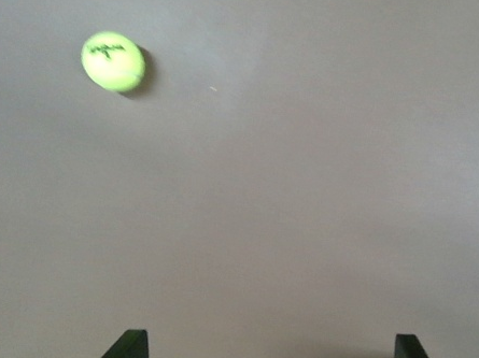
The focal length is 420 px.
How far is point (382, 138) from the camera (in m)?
0.556
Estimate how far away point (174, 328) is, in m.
0.605
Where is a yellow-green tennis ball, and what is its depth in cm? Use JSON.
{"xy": [112, 59], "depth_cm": 49.3}
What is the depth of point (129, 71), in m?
0.507
